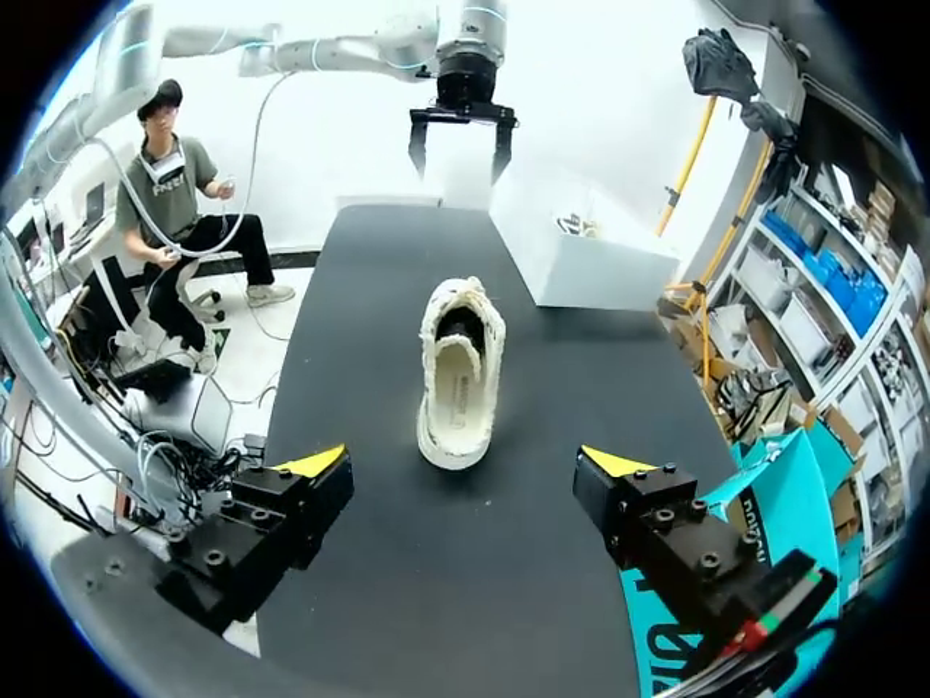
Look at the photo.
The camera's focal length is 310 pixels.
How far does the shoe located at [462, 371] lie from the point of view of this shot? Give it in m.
Roughly 0.319 m

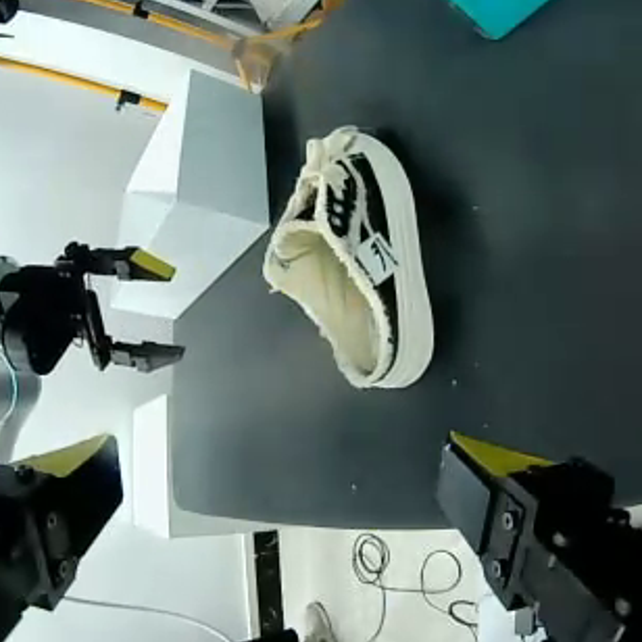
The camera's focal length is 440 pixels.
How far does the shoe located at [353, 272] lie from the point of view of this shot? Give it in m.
Roughly 0.317 m

